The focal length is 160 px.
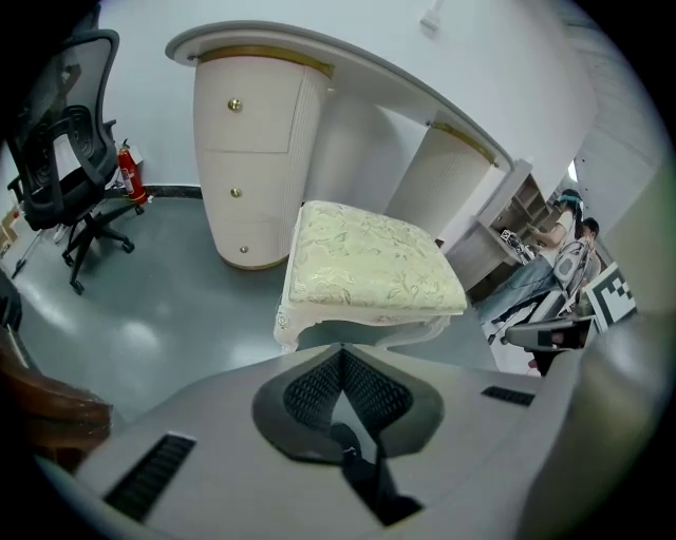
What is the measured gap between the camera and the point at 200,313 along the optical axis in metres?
0.452

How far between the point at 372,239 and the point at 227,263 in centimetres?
62.2

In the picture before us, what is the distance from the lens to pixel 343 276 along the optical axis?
198mm

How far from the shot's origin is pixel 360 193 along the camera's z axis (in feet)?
2.888

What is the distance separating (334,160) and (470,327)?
126.8cm

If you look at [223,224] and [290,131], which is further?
[223,224]

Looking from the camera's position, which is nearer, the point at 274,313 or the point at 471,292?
the point at 274,313

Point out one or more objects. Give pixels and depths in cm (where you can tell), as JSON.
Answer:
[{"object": "stool", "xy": [369, 268], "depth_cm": 22.1}, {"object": "fire extinguisher", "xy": [129, 175]}]

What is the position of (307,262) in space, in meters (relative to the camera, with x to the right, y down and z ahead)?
(-0.040, -0.007, 0.205)

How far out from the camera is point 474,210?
0.968 meters

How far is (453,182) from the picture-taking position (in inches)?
17.27

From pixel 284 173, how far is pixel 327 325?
52.6cm

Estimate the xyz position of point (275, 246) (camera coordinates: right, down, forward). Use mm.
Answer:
(-240, -81, 579)

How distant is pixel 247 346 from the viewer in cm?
44.7

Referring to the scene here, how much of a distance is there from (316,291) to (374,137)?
2.754ft

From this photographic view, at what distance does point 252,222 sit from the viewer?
44.6cm

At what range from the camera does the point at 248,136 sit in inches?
10.50

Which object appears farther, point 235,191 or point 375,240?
point 235,191
